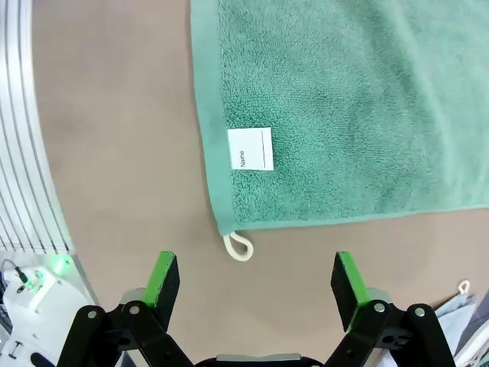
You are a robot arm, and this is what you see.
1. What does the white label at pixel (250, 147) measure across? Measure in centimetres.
The white label at pixel (250, 147): about 3.1 cm.
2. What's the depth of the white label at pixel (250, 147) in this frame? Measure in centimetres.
The white label at pixel (250, 147) sits about 19.8 cm away.
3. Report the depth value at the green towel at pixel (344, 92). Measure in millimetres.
Approximately 183 mm.
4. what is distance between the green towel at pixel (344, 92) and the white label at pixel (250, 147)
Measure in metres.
Somewhere around 0.080 m.
